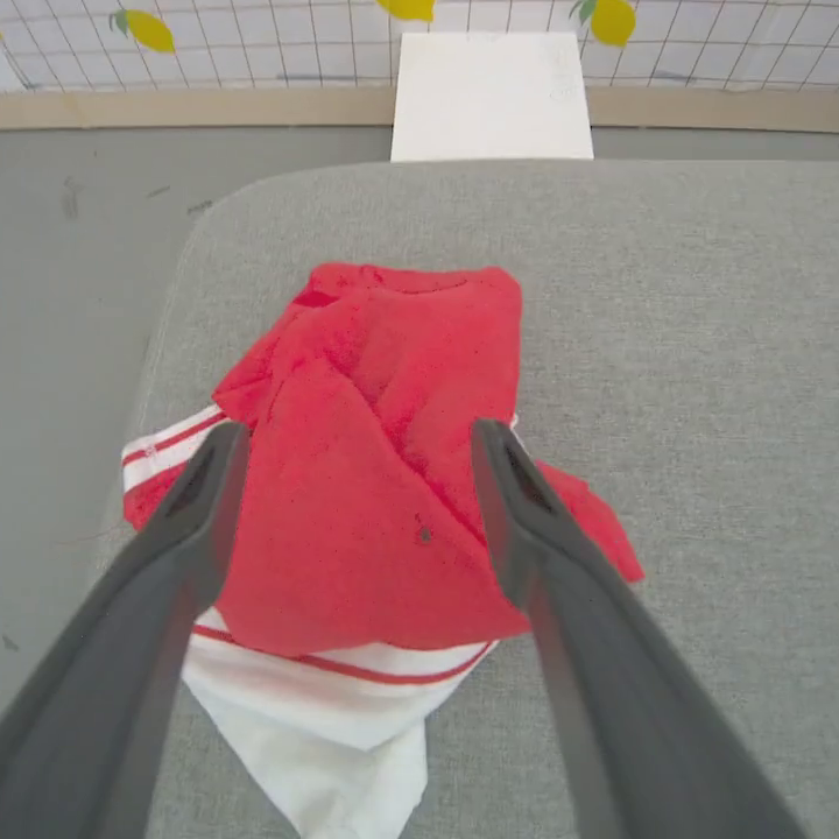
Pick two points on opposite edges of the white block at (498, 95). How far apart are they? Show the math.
Physical size ≈ 21.3 cm
Edges: (396, 97), (585, 94)
Apparent size = sqrt((585 - 396)^2 + (97 - 94)^2) = 189 px
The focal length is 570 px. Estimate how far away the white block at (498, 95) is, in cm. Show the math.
Depth = focal length * physical size / apparent size = 570 * 21.3 / 189 = 64.2 cm
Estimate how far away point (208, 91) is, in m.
0.82
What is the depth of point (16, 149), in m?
0.93
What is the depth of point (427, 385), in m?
0.20
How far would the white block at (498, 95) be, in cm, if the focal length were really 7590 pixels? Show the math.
Depth = focal length * physical size / apparent size = 7590 * 21.3 / 189 = 855.4 cm
